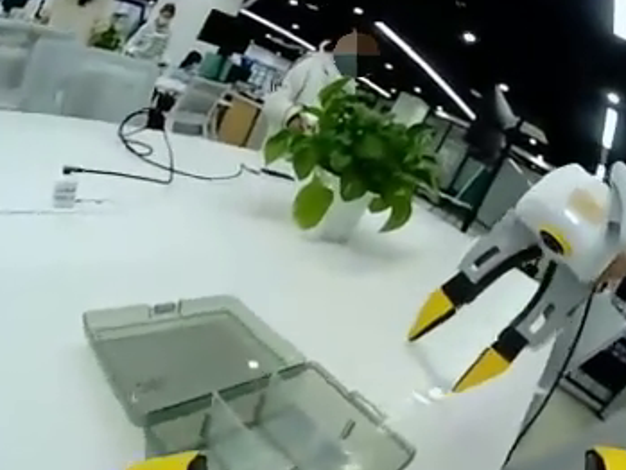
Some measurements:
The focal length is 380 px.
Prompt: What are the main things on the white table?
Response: Open clear box, leafy plant, black cable

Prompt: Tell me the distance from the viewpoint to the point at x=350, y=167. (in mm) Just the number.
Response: 703

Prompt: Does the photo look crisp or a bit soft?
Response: A bit soft and blurry

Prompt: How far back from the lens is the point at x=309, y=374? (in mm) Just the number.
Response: 303

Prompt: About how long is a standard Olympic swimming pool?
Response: A standard Olympic swimming pool is 50 metres long.

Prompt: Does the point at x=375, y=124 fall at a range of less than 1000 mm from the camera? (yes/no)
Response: yes

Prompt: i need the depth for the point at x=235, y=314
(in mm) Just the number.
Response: 365

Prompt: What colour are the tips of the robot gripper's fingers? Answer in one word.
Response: Yellow

